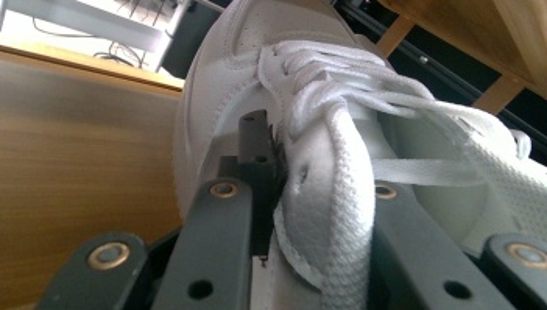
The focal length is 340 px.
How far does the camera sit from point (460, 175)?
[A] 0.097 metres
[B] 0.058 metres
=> A
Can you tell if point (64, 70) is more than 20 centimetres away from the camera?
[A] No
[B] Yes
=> B
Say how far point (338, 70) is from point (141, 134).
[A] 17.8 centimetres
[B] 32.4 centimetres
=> A
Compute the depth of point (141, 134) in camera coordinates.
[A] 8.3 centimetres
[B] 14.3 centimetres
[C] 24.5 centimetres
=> C
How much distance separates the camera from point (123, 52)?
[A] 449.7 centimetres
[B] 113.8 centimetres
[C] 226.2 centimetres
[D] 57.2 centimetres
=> C
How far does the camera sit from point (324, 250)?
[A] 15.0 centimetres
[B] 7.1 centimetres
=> B
